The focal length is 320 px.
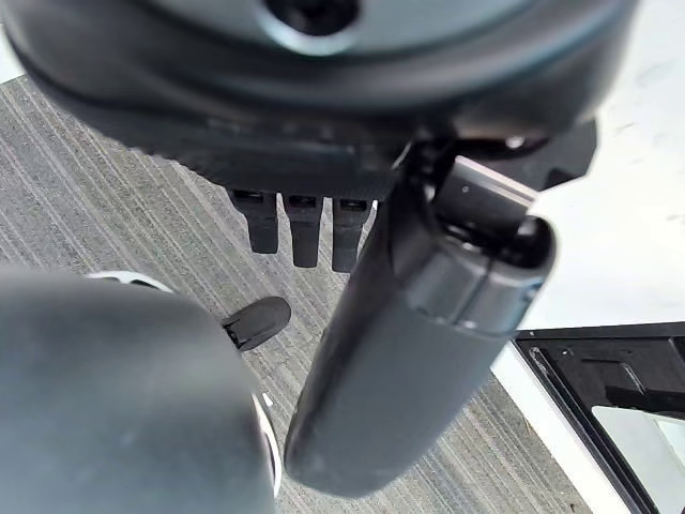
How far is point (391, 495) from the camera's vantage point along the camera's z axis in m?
0.612

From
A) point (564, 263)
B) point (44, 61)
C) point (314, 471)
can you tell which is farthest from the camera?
point (564, 263)

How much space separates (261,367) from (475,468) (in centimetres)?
48.4

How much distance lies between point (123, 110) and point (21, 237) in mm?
667

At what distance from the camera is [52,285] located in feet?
0.275

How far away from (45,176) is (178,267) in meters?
0.251

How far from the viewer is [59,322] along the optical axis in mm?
72

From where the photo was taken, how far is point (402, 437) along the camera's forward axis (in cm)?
6.8

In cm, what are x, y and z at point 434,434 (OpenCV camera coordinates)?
(1.6, 3.5, 6.8)

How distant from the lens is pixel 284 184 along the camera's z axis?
0.075 metres

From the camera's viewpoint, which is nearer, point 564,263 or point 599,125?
point 599,125

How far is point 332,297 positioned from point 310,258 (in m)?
0.454

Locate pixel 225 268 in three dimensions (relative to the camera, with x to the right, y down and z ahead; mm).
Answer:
(-231, -2, 570)

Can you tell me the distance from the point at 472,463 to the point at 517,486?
129 millimetres

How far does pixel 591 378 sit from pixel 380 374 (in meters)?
0.634

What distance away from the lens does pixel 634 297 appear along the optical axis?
1.252ft

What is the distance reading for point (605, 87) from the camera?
75mm

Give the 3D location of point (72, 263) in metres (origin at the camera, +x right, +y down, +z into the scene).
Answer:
(-0.451, -0.009, 0.515)

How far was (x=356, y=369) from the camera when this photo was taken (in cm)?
6.3

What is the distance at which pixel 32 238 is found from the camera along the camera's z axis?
0.507 meters

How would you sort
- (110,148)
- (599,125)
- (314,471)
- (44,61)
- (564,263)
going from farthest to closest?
(110,148) → (564,263) → (599,125) → (314,471) → (44,61)

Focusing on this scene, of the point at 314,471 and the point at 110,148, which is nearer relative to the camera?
the point at 314,471

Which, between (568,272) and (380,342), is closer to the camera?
(380,342)
